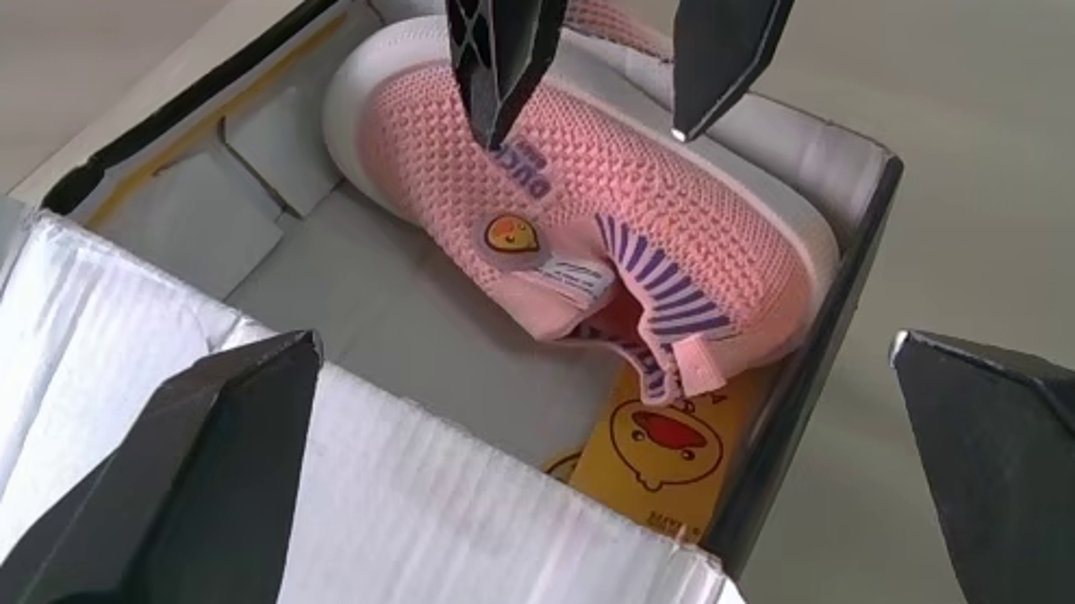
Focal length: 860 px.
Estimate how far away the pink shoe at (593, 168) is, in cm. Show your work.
Actual span ≈ 7.3 cm
Edges: (503, 304), (643, 95)
Span in pixels = √((643 − 503)² + (304 − 95)²) = 252 px
Distance = focal length × actual span / span in pixels = 860 × 7.3 / 252 = 24.9 cm
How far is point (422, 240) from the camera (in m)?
0.284
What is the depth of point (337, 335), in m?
0.267
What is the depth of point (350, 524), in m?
0.161
